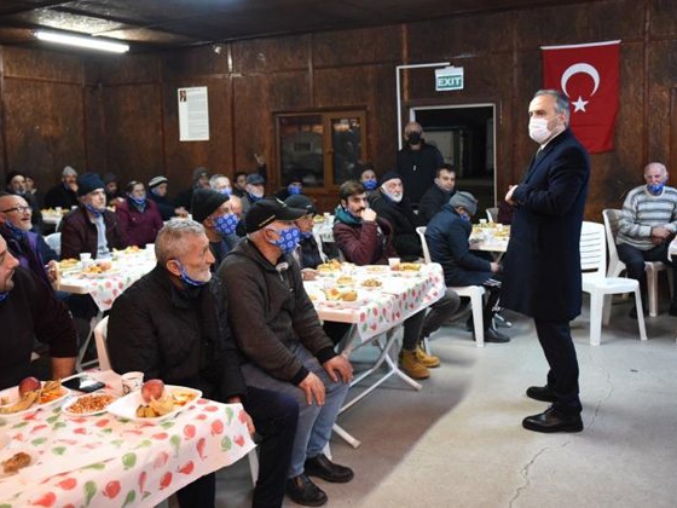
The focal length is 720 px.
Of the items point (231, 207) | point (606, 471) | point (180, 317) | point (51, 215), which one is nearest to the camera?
point (180, 317)

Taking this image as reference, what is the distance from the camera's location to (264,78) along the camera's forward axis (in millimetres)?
10141

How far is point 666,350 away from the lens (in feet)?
18.8

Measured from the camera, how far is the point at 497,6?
27.1ft

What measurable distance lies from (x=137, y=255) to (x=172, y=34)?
480cm

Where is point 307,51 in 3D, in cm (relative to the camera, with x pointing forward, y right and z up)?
(976, -42, 275)

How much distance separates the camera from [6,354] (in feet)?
8.53

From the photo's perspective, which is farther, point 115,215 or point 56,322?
point 115,215

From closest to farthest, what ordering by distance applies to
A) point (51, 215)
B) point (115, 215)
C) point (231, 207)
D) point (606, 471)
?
point (606, 471)
point (231, 207)
point (115, 215)
point (51, 215)

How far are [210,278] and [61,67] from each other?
30.0 ft

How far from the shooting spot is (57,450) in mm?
1987

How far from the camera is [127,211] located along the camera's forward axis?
7315mm

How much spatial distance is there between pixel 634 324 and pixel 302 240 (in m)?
3.38

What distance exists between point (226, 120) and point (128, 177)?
82.6 inches

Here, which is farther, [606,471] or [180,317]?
[606,471]

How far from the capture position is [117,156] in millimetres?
11538

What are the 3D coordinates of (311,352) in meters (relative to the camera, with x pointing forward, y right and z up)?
(3.61, -0.14, -0.50)

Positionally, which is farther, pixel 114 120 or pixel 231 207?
pixel 114 120

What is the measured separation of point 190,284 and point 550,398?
2.67 m

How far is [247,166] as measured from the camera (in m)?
10.5

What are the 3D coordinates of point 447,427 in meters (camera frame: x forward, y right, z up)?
(4.20, 0.64, -1.01)

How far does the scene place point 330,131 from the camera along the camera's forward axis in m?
9.88

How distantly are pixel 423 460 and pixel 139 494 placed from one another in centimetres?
212
